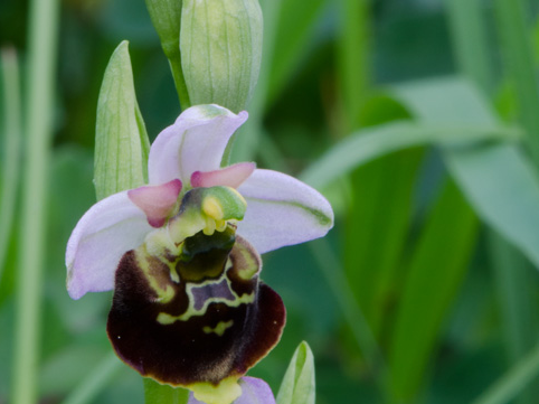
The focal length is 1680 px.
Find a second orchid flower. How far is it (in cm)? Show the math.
Location: (194, 257)
Edge pixels: (167, 383), (227, 110)
Apparent size = √((227 - 167)² + (383 - 110)²) = 280 px
Physical size ≈ 2.1 cm
Depth = focal length · physical size / apparent size = 1680 · 2.1 / 280 = 12.6 cm
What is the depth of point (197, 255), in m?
0.13
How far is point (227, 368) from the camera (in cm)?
12.3
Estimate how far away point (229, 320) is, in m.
0.12
